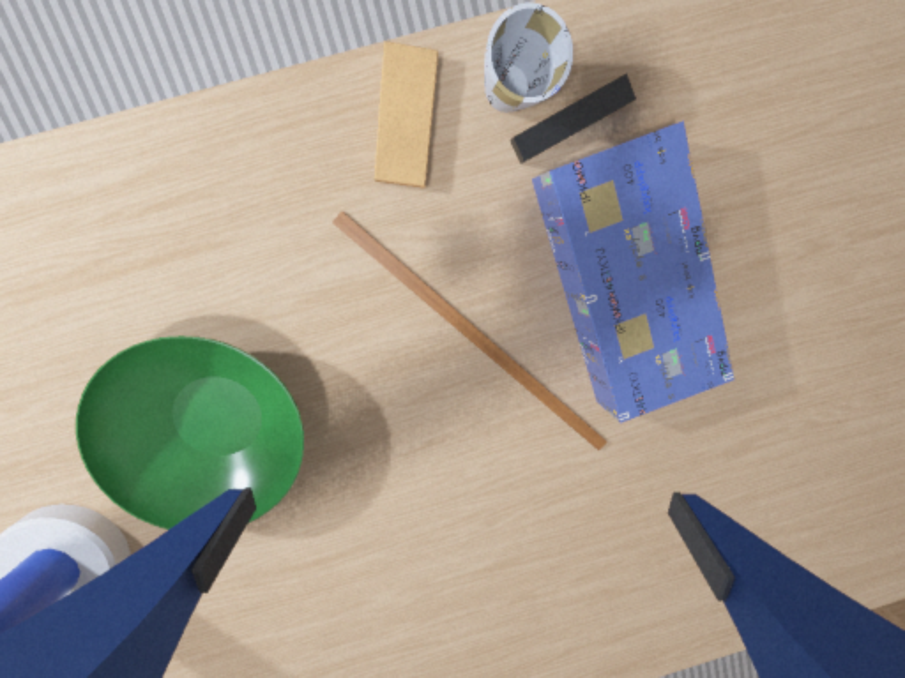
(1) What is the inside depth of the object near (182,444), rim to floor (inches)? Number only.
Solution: 1.6
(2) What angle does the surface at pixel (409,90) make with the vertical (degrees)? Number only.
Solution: 90
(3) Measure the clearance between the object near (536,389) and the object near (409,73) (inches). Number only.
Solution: 1.2
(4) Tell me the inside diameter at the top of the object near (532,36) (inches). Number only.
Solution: 1.8
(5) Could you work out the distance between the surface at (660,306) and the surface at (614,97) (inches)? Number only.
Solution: 5.9
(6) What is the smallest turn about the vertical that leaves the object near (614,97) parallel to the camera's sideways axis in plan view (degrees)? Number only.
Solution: 28
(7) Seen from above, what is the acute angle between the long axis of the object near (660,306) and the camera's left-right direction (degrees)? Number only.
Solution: 70
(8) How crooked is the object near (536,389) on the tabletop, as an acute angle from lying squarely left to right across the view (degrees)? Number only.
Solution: 42
